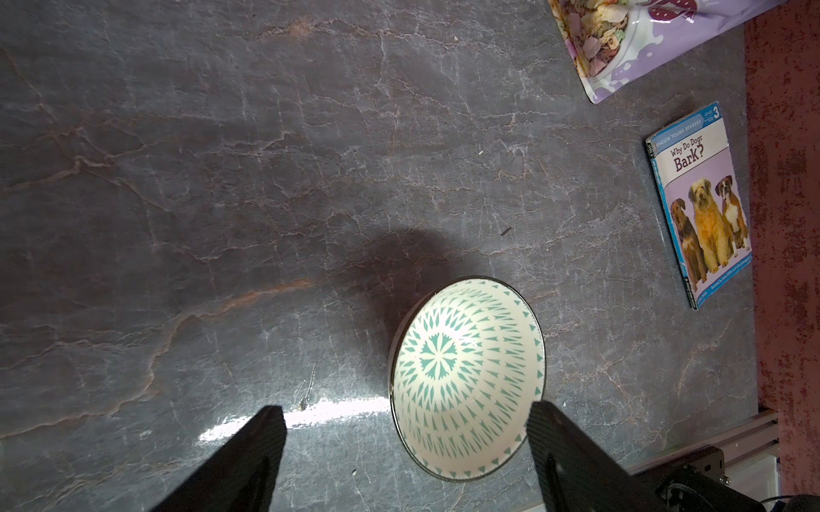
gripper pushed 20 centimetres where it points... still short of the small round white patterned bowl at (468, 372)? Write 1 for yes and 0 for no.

0

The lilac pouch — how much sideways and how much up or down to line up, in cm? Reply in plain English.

Move 20.8 centimetres right and 13.9 centimetres up to align with the lilac pouch.

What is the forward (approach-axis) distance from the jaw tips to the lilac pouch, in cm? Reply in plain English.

Approximately 27.4 centimetres.

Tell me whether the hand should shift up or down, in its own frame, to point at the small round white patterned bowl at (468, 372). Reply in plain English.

In the tool frame, the vertical direction toward the small round white patterned bowl at (468, 372) is down.

